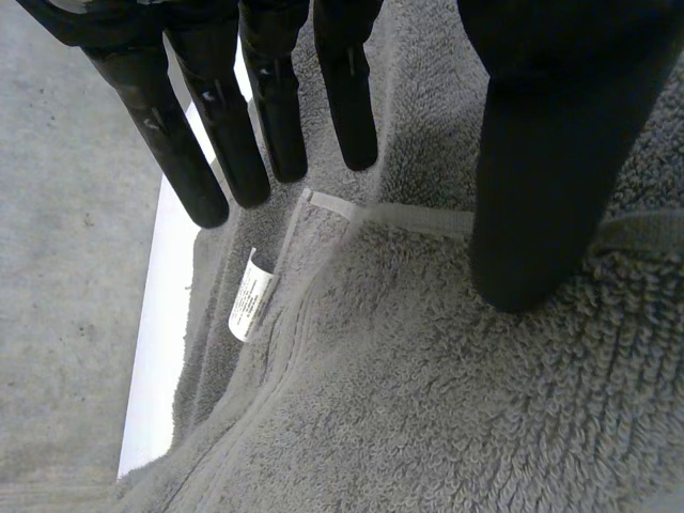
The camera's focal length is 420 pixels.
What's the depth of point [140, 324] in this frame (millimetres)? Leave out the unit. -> 660
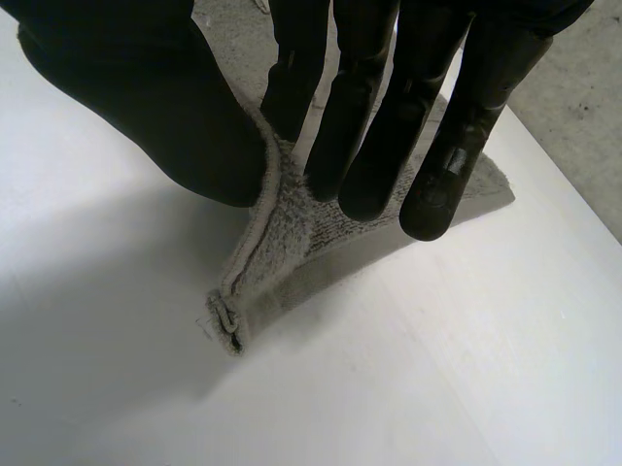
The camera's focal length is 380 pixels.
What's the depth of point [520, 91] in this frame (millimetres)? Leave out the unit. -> 621
